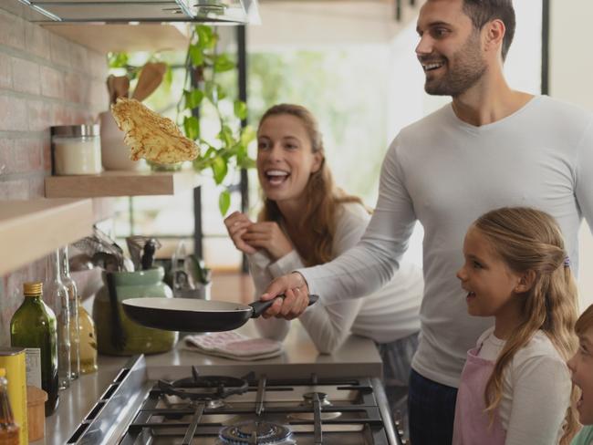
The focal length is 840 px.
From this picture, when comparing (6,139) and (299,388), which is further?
(299,388)

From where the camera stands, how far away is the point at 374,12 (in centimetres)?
707

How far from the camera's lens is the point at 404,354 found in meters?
2.45

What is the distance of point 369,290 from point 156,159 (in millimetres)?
704

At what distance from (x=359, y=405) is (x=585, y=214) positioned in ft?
1.97

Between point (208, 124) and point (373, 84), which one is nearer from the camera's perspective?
point (208, 124)

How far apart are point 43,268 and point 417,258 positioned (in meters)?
3.07

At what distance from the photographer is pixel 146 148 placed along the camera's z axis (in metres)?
1.58

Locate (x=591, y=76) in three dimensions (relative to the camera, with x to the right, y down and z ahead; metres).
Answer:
(0.78, -0.39, 2.22)

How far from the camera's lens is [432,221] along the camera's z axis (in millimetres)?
1812

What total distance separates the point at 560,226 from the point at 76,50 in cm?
135

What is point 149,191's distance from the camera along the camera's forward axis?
1.99m

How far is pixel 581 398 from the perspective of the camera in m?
1.32

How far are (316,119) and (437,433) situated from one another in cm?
99

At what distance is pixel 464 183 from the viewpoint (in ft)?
5.77

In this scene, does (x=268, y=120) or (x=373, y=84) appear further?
(x=373, y=84)

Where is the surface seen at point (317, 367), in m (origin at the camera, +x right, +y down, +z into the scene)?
(0.05, 0.36, 2.07)

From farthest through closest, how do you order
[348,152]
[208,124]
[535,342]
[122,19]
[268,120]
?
[348,152] > [208,124] > [268,120] > [122,19] > [535,342]

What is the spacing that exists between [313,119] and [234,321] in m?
1.04

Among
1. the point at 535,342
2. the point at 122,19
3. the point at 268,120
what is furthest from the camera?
the point at 268,120

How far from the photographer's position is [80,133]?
78.3 inches

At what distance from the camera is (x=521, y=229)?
61.2 inches

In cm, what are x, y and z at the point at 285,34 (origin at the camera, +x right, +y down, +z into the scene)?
(-10, -160, 717)
